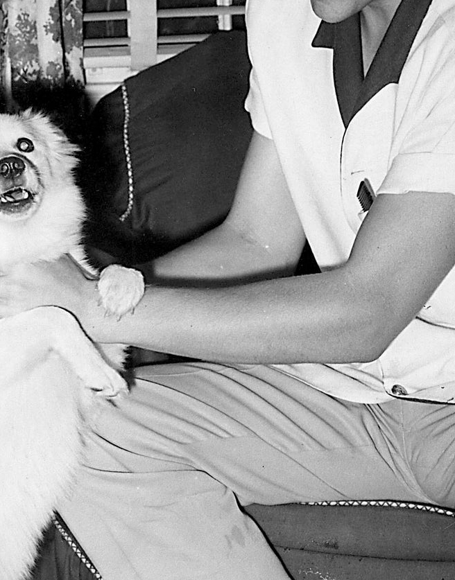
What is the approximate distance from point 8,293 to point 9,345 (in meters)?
0.15

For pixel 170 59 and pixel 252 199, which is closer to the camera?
pixel 252 199

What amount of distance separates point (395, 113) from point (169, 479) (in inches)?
25.1

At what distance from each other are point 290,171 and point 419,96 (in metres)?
0.37

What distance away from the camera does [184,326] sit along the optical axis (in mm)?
1522

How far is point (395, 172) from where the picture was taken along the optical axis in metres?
1.49

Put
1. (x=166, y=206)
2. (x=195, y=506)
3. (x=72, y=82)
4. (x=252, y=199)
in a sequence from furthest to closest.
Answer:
(x=72, y=82) → (x=166, y=206) → (x=252, y=199) → (x=195, y=506)

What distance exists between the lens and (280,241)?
6.57ft

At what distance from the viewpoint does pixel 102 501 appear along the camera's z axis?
1.68 m

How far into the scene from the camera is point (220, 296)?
5.04 ft

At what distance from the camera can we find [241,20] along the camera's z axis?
130 inches

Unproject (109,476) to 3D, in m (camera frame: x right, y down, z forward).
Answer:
(-0.18, 0.28, 1.68)

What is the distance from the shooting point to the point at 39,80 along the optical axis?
2.89 metres

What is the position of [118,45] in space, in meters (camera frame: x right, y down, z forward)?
(-0.32, -0.71, 3.22)

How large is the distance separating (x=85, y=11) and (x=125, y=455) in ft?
6.16

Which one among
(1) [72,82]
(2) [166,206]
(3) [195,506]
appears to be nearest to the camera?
(3) [195,506]

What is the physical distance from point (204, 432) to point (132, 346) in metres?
0.39

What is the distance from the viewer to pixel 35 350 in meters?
1.74

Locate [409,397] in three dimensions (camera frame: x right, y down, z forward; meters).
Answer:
(0.28, 0.16, 1.71)

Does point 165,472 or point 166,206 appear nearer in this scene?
point 165,472

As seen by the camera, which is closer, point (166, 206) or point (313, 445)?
point (313, 445)

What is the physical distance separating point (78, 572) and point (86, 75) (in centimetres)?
170

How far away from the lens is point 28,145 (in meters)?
1.90
